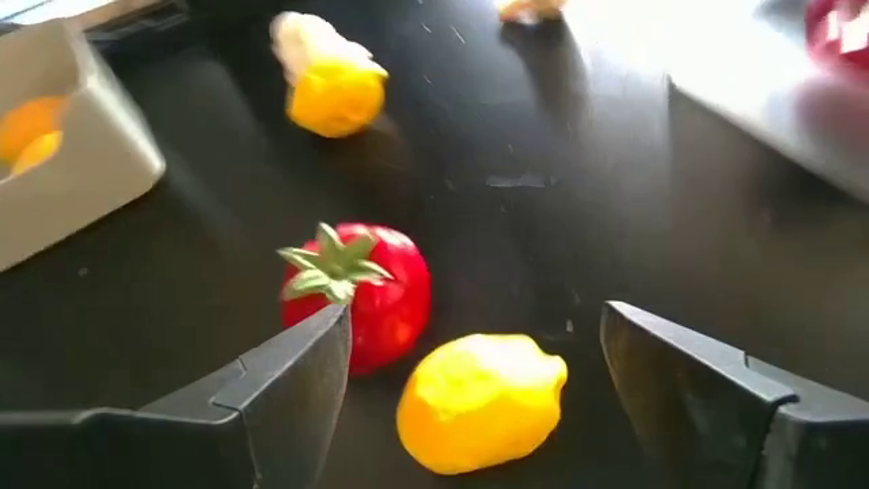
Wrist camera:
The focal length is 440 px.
(1) Please provide the camera-relative position of the loose yellow lemon as an (x, y, z) triple in millimetres, using the convention x right, y down, z forward.
Solution: (15, 55, 161)
